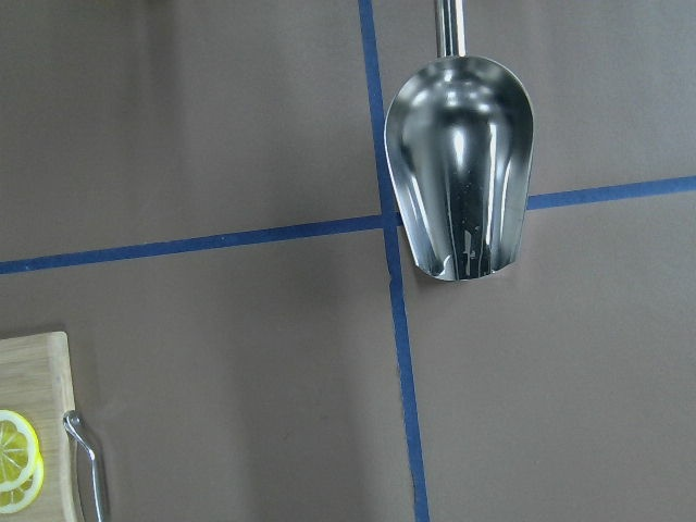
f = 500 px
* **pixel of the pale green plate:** Not in frame.
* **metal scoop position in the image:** (463, 162)
